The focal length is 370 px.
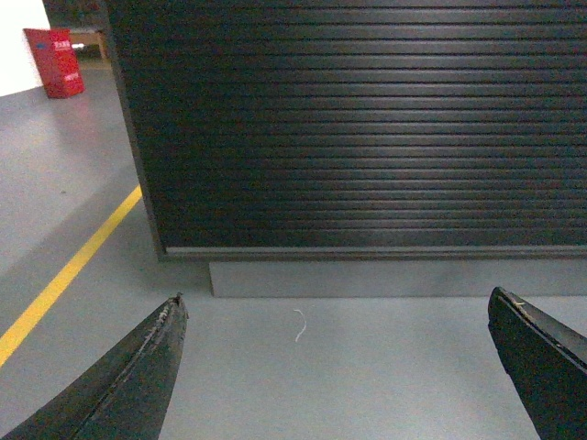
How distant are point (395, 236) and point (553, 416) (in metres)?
0.713

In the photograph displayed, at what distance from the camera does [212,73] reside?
0.630 meters

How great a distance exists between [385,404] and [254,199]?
0.475 meters

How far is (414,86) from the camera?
63.6cm

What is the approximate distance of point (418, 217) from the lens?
75.3cm

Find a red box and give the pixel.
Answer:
[56,61]

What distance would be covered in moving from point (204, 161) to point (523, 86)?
1.914ft

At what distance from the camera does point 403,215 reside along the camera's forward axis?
748 mm

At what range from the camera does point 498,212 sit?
2.458 feet

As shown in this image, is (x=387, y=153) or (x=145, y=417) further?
(x=387, y=153)

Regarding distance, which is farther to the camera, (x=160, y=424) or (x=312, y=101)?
(x=312, y=101)

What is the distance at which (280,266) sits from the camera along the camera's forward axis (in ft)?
2.869

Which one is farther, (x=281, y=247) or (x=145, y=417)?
(x=281, y=247)

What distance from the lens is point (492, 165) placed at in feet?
2.301

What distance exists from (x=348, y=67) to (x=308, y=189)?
231 millimetres

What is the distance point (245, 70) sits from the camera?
62.7cm

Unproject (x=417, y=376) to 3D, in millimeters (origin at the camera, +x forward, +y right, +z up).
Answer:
(761, 240, -308)

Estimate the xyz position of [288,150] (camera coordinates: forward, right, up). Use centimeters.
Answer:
(69.0, -2.5, 14.4)
